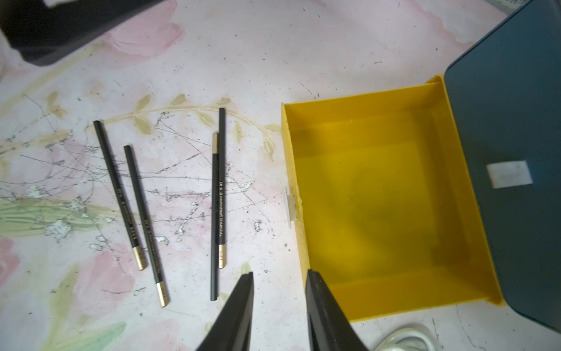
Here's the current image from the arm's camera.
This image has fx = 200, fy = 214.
How far does the arm still need to advance before the fingertips are even with the black pencil at [147, 225]? In inches, please. A rough figure will do. -> 4 inches.
Please say if the black pencil at [147, 225] is on the left or right of the tool. -> Left.
